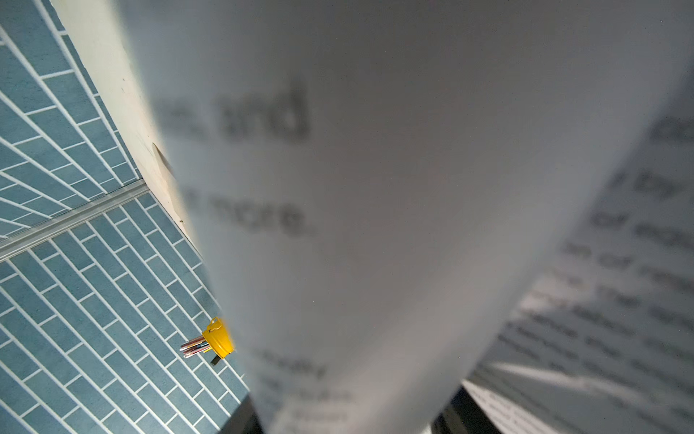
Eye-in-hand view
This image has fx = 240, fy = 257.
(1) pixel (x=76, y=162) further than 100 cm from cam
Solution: No
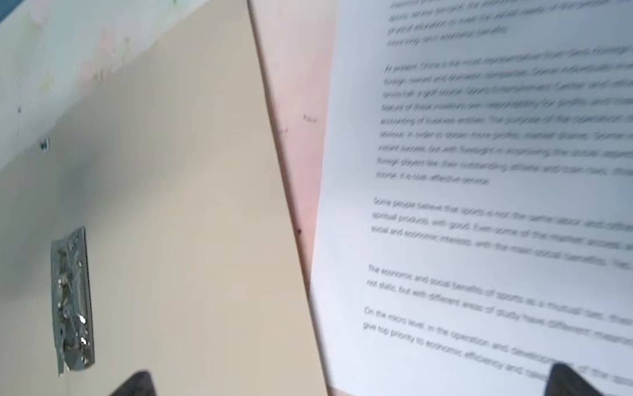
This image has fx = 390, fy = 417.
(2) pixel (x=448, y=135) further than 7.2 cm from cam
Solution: Yes
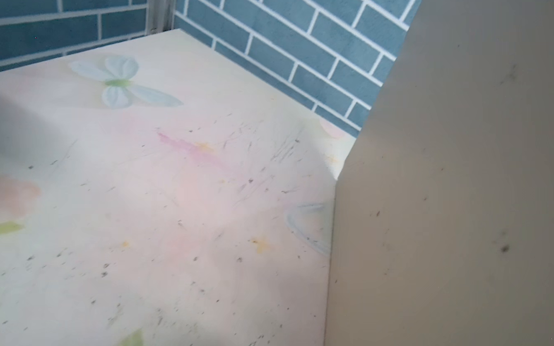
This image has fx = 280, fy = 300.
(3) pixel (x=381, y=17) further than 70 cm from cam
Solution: No
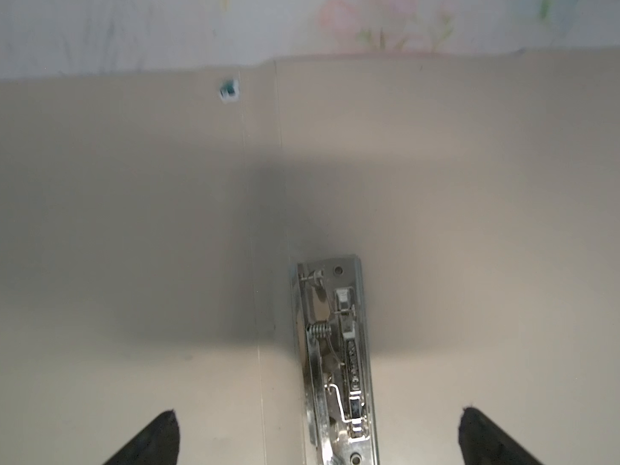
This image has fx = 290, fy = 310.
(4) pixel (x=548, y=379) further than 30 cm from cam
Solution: No
